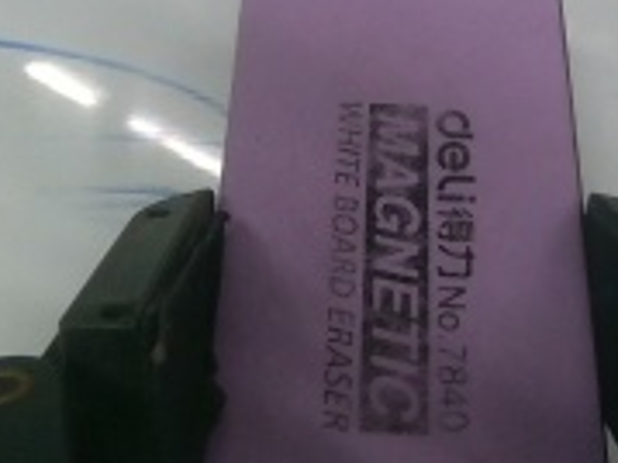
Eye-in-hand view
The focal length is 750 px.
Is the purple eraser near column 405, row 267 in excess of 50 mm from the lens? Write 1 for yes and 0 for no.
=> 1
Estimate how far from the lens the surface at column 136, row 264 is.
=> 76 mm or so.
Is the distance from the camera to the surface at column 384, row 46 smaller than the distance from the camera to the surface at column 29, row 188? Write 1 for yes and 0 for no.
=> 1
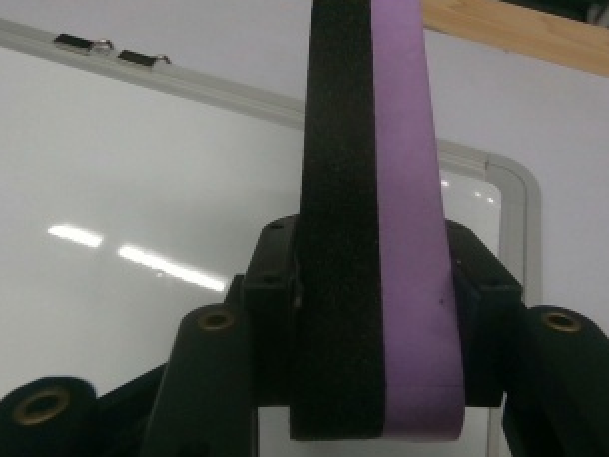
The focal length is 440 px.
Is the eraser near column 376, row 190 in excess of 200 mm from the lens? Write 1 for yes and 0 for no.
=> 0
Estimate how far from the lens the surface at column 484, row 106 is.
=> 233 mm or so.
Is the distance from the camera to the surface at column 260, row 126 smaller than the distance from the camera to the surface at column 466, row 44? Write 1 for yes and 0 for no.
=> 1
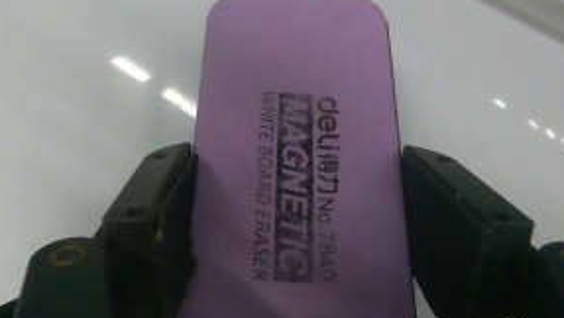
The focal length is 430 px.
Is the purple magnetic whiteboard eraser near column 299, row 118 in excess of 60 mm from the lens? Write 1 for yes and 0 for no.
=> 1
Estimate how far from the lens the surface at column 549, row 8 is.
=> 169 mm or so.
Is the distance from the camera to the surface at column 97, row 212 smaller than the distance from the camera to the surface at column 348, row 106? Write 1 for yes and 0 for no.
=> 0
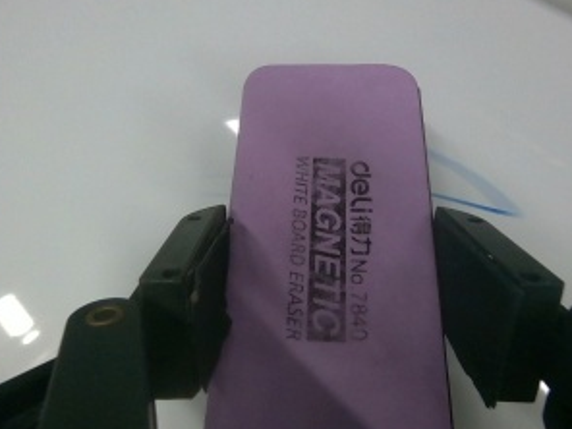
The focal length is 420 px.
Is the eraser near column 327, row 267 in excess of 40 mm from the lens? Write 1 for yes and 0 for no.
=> 1
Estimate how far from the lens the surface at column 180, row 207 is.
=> 137 mm or so.
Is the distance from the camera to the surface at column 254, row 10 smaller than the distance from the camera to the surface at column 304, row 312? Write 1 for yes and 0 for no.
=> 0
